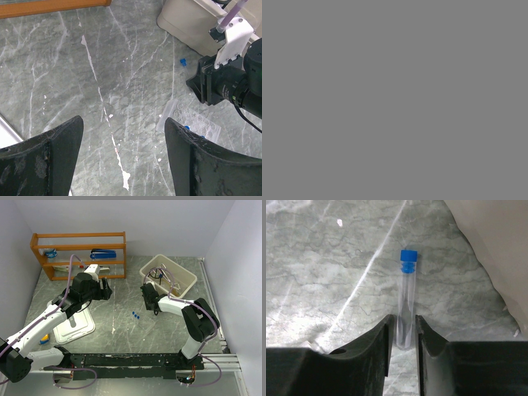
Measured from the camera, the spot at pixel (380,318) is 15.4 centimetres away.
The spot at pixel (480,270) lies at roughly 15.0 centimetres from the camera.
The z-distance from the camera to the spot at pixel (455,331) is 16.2 centimetres.
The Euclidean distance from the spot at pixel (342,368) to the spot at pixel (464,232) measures 12.7 centimetres.
